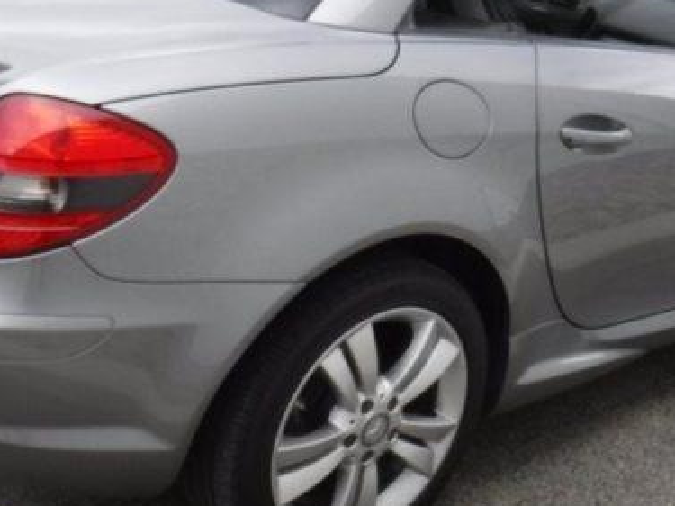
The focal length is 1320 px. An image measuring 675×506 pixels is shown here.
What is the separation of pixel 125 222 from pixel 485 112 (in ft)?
2.82

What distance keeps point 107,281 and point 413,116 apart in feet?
2.38

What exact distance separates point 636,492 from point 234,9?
1593 millimetres

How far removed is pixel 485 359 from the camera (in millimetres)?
2926

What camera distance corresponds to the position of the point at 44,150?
2.27 m

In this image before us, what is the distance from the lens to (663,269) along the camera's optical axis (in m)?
3.34

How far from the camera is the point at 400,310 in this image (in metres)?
2.68

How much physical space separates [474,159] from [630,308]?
0.79 meters

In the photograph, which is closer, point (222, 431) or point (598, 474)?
point (222, 431)

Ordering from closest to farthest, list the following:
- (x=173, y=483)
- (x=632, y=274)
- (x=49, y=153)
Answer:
1. (x=49, y=153)
2. (x=173, y=483)
3. (x=632, y=274)

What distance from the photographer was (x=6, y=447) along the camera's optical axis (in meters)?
2.37

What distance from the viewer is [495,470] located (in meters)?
3.36

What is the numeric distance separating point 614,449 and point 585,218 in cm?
80

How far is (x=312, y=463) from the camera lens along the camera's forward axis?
2653 millimetres

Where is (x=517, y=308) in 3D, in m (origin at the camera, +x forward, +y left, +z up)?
(2.97, -0.40, -0.12)

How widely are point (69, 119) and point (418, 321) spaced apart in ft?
2.84

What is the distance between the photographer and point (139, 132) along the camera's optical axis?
7.58ft

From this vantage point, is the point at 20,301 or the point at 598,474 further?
the point at 598,474

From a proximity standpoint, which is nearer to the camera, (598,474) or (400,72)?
(400,72)

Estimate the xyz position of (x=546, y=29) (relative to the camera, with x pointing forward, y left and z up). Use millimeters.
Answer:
(3523, -562, 601)

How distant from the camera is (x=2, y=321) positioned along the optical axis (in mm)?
2269

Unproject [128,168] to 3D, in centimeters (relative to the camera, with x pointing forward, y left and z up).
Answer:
(230, 36, 15)

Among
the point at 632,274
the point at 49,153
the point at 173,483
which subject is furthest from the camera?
the point at 632,274
